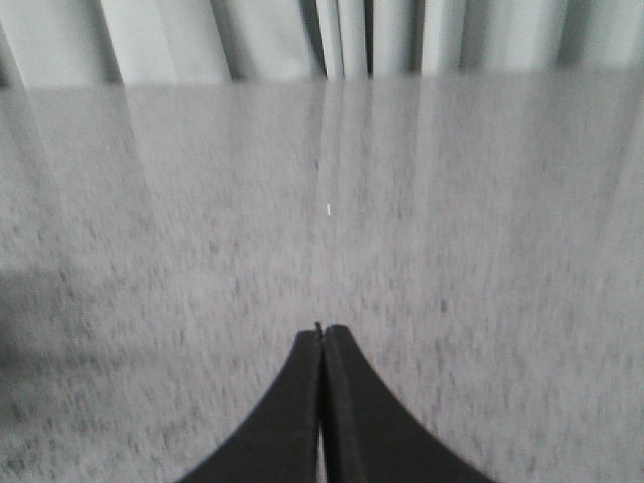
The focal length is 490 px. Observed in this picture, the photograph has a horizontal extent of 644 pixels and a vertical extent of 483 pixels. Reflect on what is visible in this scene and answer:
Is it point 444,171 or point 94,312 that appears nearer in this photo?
point 94,312

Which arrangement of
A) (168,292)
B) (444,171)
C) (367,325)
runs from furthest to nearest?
(444,171) → (168,292) → (367,325)

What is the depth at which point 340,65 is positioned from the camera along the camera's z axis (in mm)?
607

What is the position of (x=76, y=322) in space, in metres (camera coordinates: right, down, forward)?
(-0.111, 0.041, 0.221)

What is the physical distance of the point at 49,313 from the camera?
0.227 metres

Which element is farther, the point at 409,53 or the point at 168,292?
the point at 409,53

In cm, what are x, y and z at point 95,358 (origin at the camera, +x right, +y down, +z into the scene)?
(-9.3, 5.2, 20.1)

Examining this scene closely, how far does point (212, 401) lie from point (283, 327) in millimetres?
44

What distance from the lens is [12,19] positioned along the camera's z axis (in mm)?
559

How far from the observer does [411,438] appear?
71mm

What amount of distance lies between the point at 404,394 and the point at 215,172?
9.06 inches

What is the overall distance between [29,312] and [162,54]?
17.02 inches

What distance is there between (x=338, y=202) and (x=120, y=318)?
0.467 feet

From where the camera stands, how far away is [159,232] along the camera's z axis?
285mm

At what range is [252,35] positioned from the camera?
2.007 feet

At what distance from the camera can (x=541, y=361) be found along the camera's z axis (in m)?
0.187

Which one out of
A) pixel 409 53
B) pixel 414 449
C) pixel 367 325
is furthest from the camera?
pixel 409 53

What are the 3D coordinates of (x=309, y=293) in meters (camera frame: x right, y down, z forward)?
(-0.008, 0.029, 0.230)

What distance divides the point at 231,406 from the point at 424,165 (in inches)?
8.94

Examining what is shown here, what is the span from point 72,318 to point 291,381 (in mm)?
173

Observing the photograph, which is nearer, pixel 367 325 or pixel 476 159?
pixel 367 325

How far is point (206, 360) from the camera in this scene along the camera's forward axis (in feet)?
0.643

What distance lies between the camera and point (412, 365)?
188 millimetres
